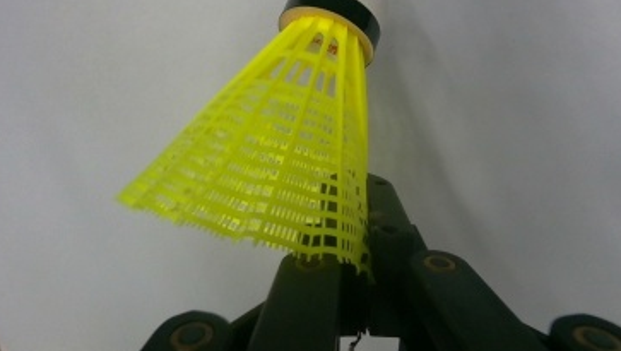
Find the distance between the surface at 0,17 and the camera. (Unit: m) 0.155 m
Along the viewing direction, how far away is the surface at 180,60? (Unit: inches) 5.7 in
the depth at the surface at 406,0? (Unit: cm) 13.2 cm
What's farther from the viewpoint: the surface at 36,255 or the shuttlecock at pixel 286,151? the surface at 36,255
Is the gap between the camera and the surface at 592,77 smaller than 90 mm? no
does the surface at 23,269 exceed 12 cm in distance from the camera yes
